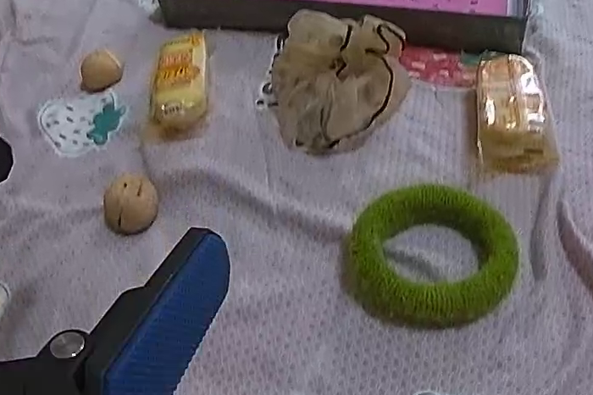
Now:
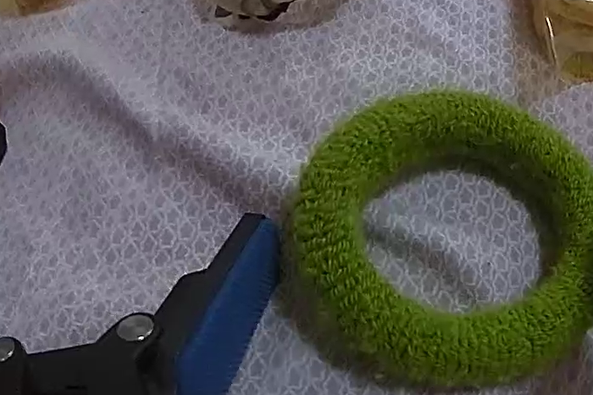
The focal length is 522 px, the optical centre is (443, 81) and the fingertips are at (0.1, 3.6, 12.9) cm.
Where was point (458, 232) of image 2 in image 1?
[432, 252]
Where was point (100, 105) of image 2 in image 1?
[237, 197]
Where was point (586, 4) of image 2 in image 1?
[501, 131]
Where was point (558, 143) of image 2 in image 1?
[486, 209]
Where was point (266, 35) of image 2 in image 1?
[328, 157]
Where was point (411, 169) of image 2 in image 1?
[407, 224]
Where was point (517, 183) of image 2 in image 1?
[463, 229]
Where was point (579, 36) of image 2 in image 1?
[500, 149]
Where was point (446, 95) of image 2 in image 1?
[423, 186]
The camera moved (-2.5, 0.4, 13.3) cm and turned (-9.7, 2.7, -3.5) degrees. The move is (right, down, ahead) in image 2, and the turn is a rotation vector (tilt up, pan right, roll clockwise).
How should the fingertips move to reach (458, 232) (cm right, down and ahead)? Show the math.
Same point in image 1: (432, 252)
Lens distortion: too large to triangulate
Depth: about 12.5 cm
Right of the camera = (x - centre x) * depth / focal length = (458 - 443) * 12.5 / 522 = 0.4 cm
Down from the camera = (y - centre y) * depth / focal length = (232 - 81) * 12.5 / 522 = 3.6 cm
Offset = (right, down, depth) - fingertips = (0.4, 3.6, 12.5) - (0.1, 3.6, 12.9) = (0.3, 0.0, -0.4) cm
If I closed now, would that point be between the fingertips? yes
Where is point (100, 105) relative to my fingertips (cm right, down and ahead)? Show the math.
Same point in image 1: (237, 197)
Lens distortion: too large to triangulate
Depth: about 13.2 cm
Right of the camera: about -10.3 cm
Down from the camera: about 0.7 cm
Offset = (right, down, depth) - fingertips = (-10.3, 0.7, 13.2) - (0.1, 3.6, 12.9) = (-10.4, -2.9, 0.3) cm
If I closed now, would that point be between the fingertips? no
